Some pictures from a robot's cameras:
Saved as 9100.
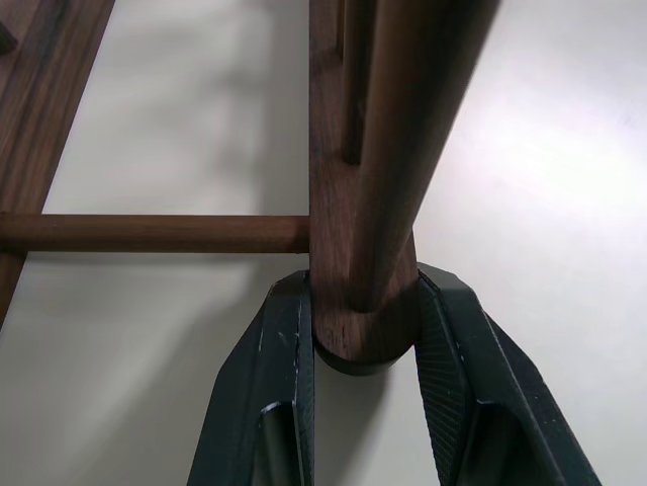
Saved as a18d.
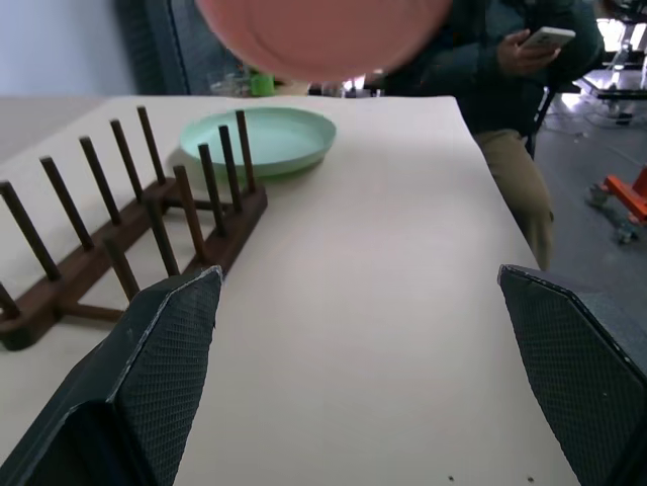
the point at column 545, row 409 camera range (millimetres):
81
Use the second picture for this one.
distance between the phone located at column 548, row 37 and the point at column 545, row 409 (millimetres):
926
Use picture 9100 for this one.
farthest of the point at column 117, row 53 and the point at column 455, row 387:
point at column 117, row 53
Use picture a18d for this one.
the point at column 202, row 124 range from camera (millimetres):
523
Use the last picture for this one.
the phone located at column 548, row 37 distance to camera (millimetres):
779
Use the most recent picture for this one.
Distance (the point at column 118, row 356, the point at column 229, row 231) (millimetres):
285
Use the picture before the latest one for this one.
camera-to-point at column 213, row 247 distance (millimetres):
106
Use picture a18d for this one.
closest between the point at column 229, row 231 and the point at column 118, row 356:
point at column 118, row 356
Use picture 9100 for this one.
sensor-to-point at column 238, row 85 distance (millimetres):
147
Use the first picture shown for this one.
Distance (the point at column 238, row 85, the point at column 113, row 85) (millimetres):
46
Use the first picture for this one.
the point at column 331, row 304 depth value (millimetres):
84
